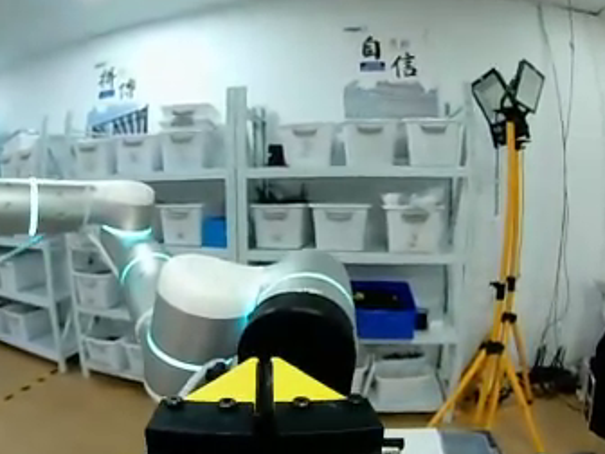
In the real scene, the point at (515,233) and the point at (81,373) are separated by 2.81 metres, point to point.
In the real scene, the point at (29,90) and the point at (206,128) are separated by 2.21 metres, point to point.
In the real scene, the point at (568,413) and the point at (364,274) are separated by 1.64 metres, point to point.
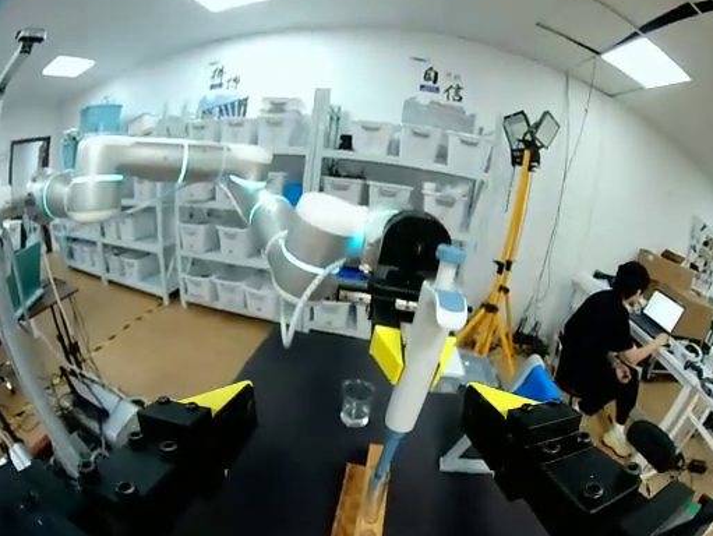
In the real scene, the point at (190,291) and the point at (423,471) are separated by 2.40 metres, point to point.
In the real scene, the point at (606,254) and the point at (256,194) are separated by 3.11 metres, point to point.
In the real scene, the point at (377,402) and the point at (211,338) are separated by 1.80 metres, point to point.
